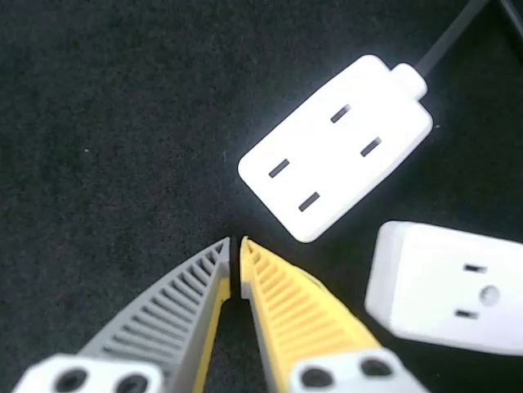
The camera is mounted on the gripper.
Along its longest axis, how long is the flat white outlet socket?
approximately 55 millimetres
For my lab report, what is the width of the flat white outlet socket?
approximately 29 millimetres
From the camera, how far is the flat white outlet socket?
approximately 97 millimetres
